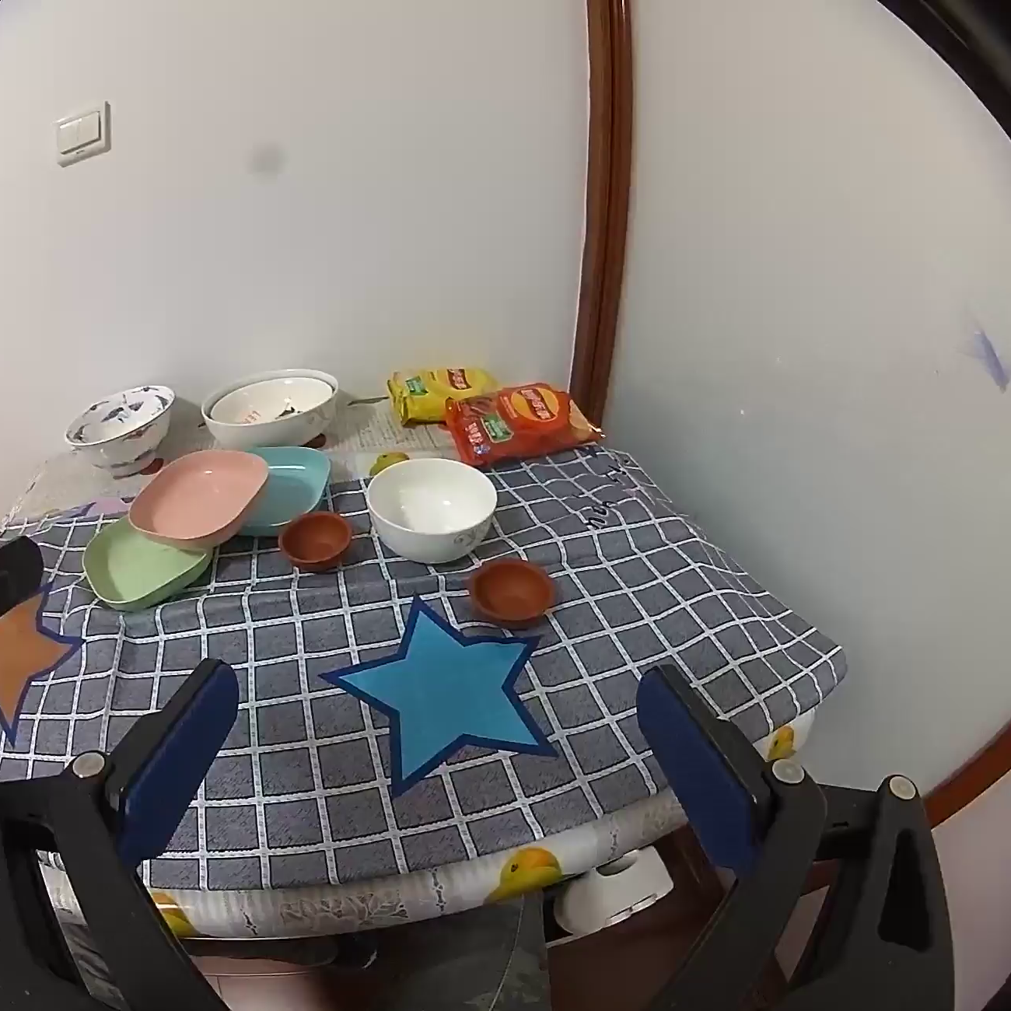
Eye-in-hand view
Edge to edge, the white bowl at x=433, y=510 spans twelve centimetres.
